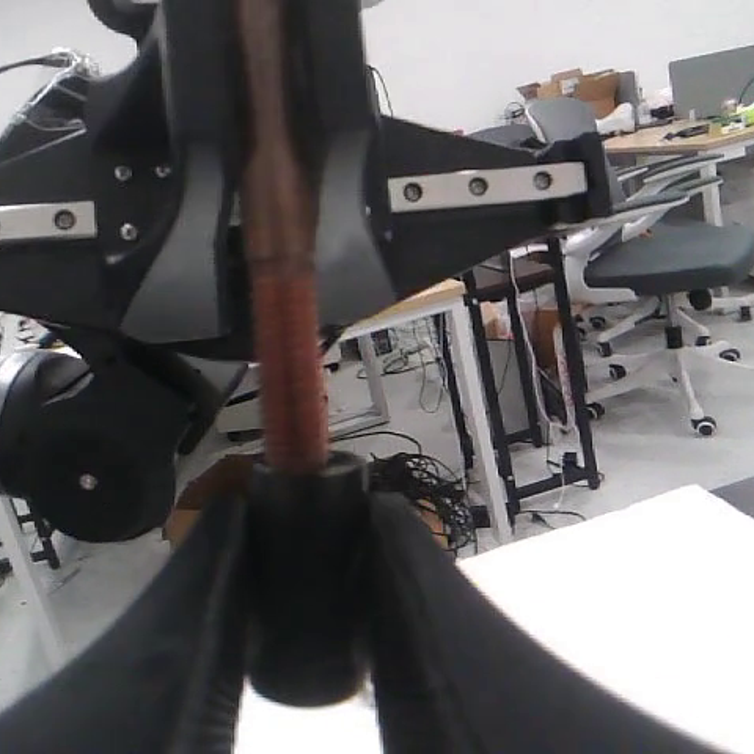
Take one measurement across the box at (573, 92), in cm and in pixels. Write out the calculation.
True size ≈ 53.6 cm
Opposite edges: (519, 90), (616, 94)
Apparent size = √((616 - 519)² + (94 - 90)²) = 97 px
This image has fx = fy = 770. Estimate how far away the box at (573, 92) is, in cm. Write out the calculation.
Distance from the camera = focal length × true size / apparent size = 770 × 53.6 / 97 = 425.5 cm
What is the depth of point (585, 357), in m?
3.088
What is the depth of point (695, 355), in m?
2.681
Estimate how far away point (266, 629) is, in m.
0.108
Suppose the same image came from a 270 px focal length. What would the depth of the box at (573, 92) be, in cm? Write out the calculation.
Distance from the camera = focal length × true size / apparent size = 270 × 53.6 / 97 = 149.2 cm
